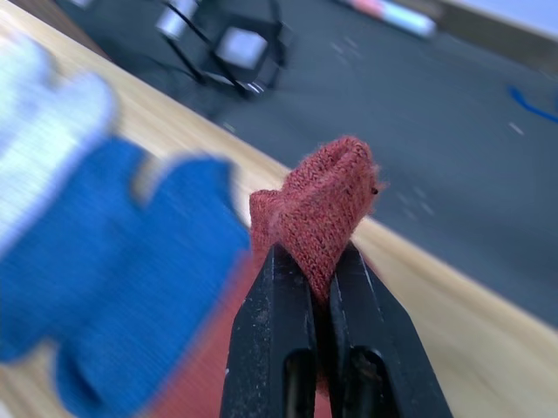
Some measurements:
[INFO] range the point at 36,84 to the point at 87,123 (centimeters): 7
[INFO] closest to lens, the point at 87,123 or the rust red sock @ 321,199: rust red sock @ 321,199
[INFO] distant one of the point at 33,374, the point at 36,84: point at 36,84
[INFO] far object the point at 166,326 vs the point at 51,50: point at 51,50
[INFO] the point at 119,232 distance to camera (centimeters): 24
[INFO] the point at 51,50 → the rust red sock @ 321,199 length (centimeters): 35
